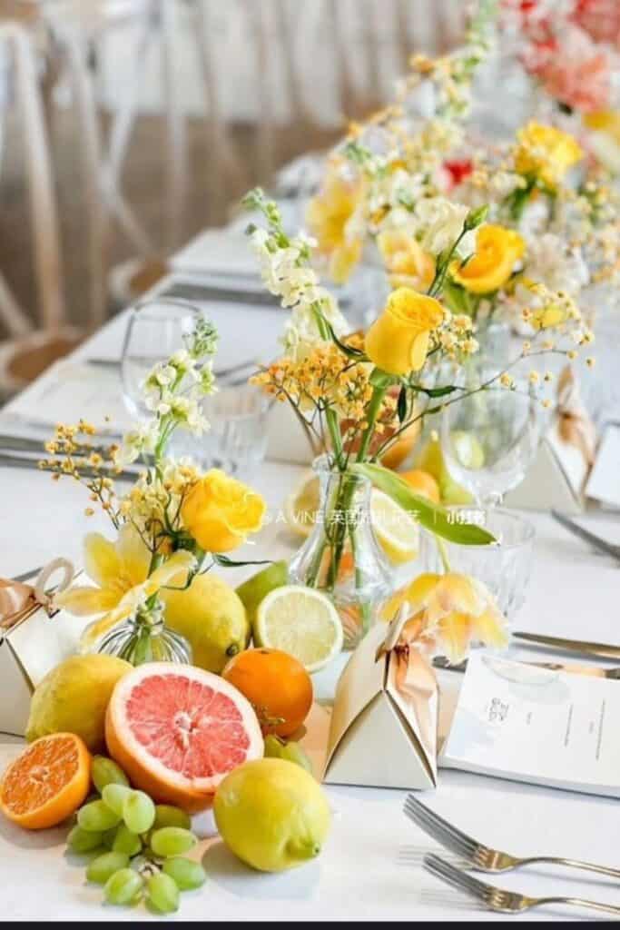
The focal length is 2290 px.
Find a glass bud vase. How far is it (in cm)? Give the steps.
Pixel: (345, 552)
Edges: (326, 456), (358, 642)
Apparent size = sqrt((358 - 326)^2 + (642 - 456)^2) = 189 px
Real size: about 14.1 cm
Depth = focal length * real size / apparent size = 2290 * 14.1 / 189 = 170.8 cm
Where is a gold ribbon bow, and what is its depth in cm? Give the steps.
Pixel: (414, 674)
Edges: (400, 608), (432, 756)
Apparent size = sqrt((432 - 400)^2 + (756 - 608)^2) = 151 px
Real size: about 10.4 cm
Depth = focal length * real size / apparent size = 2290 * 10.4 / 151 = 157.7 cm
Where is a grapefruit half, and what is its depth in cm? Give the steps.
Pixel: (181, 731)
Edges: (110, 703), (259, 757)
Apparent size = sqrt((259 - 110)^2 + (757 - 703)^2) = 158 px
Real size: about 10.3 cm
Depth = focal length * real size / apparent size = 2290 * 10.3 / 158 = 149.3 cm
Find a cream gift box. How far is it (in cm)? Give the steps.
Pixel: (385, 715)
Edges: (378, 786), (401, 611)
Apparent size = sqrt((401 - 378)^2 + (786 - 611)^2) = 177 px
Real size: about 11.9 cm
Depth = focal length * real size / apparent size = 2290 * 11.9 / 177 = 154.0 cm
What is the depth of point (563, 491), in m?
2.05
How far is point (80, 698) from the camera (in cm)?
150.7
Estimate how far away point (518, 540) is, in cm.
177.7
